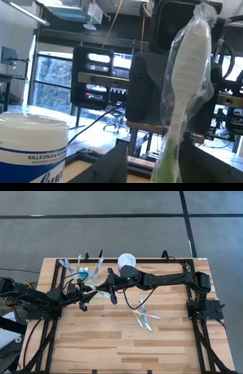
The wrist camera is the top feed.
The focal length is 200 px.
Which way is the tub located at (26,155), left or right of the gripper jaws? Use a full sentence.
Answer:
With respect to the fingers, the tub located at (26,155) is located on the left.
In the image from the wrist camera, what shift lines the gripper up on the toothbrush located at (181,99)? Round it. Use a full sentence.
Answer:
Before approaching the toothbrush located at (181,99), the arm must first move 0 inches to the right and 1 inch up.
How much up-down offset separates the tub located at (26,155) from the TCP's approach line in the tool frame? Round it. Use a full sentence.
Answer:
For the arm to point straight at the tub located at (26,155), its up/down shift in the gripper's own frame is 3 inches down.
